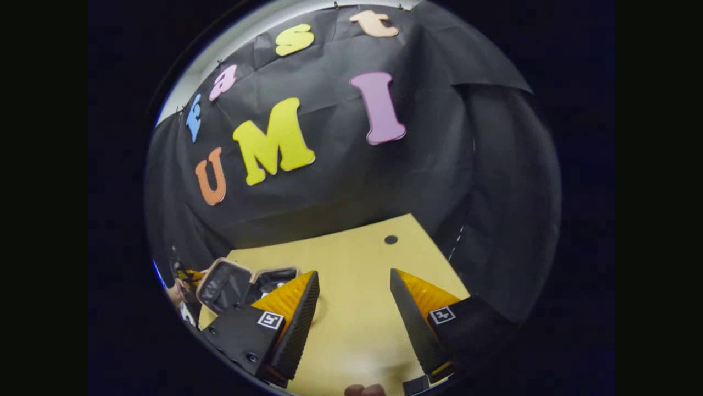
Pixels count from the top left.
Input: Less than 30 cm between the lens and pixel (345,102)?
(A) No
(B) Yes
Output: A
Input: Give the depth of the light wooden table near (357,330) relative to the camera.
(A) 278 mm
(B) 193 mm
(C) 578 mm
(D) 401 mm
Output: D
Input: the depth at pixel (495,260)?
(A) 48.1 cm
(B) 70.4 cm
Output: B
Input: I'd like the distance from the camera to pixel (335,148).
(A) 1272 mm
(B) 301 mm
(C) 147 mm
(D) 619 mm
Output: D
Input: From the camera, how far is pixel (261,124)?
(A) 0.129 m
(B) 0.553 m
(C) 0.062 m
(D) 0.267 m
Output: B
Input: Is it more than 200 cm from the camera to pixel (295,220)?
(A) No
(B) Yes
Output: A
